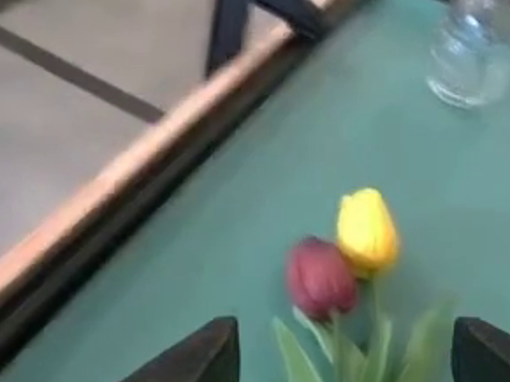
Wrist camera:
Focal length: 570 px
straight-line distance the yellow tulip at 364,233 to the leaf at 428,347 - 7 cm.
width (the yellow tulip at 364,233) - 3 cm.
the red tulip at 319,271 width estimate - 3 cm.
